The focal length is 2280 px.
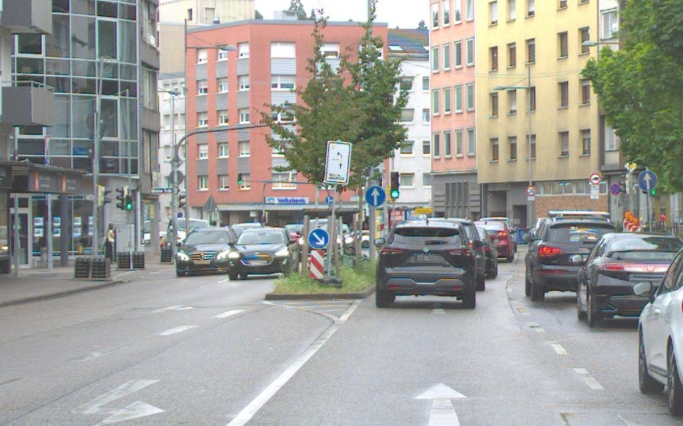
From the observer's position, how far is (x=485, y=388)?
2146 cm

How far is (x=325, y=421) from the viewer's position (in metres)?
17.6

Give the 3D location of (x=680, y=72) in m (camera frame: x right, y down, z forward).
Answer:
(7.09, -2.94, 47.54)

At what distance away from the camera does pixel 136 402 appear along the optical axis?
62.6ft

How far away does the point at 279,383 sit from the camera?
71.5ft

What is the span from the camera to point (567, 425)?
57.6 feet

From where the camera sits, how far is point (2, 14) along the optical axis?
64.9 meters

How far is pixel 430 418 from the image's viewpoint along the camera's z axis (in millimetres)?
18163

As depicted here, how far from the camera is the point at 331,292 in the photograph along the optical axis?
45.3m

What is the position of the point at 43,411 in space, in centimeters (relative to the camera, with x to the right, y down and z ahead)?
(-238, 158, 1832)

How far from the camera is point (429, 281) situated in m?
40.7
